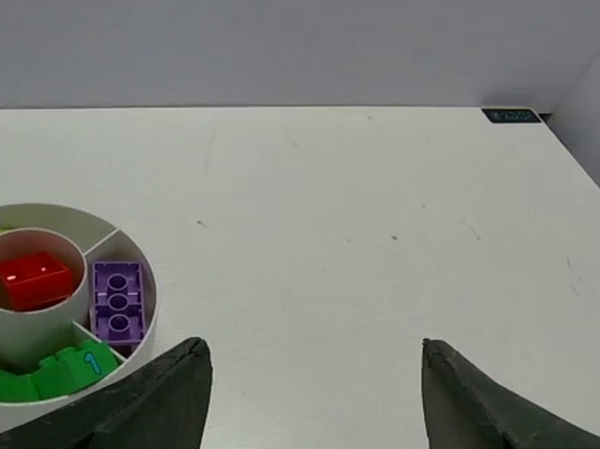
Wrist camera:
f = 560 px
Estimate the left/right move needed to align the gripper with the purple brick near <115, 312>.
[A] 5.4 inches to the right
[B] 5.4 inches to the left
B
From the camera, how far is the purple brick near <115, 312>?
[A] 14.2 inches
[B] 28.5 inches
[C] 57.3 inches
A
